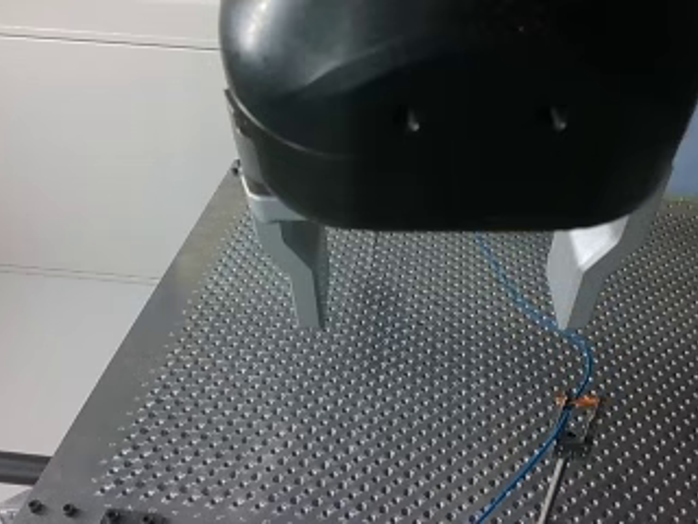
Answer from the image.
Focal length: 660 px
Work out which of point 149,466 and point 480,319 is closer to the camera. Tell me briefly.
Answer: The closer one is point 149,466.
does point 236,302 sit closer to the lens than point 62,289 does
Answer: yes
If I'm looking through this camera, how far away is point 413,359? Tell me briefly.
Answer: The camera is 741 millimeters from point 413,359.
How far off is point 236,302 from point 413,359? Tell me briefly.
Answer: Straight line: 232 millimeters.
Is point 533,243 set back farther from the camera than point 134,219?
Answer: no
Give an estimate of the distance between point 149,466 and point 62,289. Tell me briefly.
Answer: approx 1448 millimeters
Say how far point 480,319 is from point 134,219. Tell me briefly.
Answer: Best guess: 1271 millimeters.
